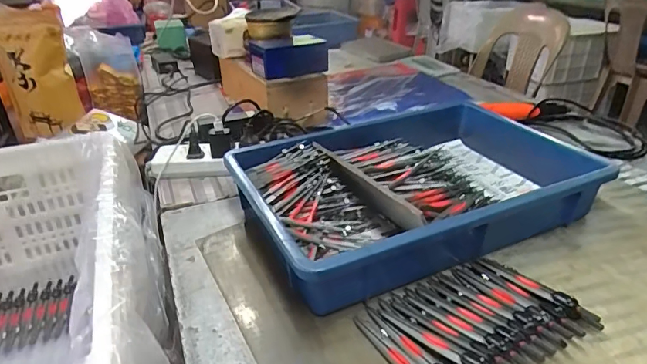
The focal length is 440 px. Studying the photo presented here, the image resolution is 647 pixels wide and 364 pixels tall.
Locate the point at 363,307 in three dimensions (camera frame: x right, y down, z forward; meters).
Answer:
(0.041, 0.130, 0.456)

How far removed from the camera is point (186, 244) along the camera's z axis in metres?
0.558

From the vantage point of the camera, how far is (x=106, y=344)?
0.295 m

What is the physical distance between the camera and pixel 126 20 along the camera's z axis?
1669 mm

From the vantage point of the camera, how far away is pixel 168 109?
1035 mm

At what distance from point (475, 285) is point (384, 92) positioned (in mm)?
670

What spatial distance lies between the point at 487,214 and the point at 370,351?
18.8 centimetres

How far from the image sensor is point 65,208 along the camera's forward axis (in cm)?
66.7

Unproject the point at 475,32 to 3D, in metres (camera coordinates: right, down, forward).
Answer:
(0.907, -0.898, 2.638)

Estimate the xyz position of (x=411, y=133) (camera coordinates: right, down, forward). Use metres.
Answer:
(0.149, -0.083, 0.745)

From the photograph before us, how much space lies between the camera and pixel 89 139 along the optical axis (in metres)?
0.637

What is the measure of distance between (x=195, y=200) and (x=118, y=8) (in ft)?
4.419

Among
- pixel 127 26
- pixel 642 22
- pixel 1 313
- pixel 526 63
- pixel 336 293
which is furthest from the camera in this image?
pixel 642 22

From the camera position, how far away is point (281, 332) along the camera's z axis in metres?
0.431

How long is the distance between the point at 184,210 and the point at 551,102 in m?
0.711

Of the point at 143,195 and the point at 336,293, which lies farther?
the point at 143,195

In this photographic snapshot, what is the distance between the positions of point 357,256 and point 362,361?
93 mm

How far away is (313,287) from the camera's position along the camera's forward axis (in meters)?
0.399

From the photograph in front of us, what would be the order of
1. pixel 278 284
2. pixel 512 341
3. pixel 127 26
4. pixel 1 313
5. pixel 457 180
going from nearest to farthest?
pixel 512 341
pixel 278 284
pixel 457 180
pixel 1 313
pixel 127 26

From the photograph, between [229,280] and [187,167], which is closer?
[229,280]

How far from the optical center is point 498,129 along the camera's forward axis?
2.384ft

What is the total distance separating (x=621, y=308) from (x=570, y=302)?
6.8cm

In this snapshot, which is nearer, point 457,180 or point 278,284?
point 278,284
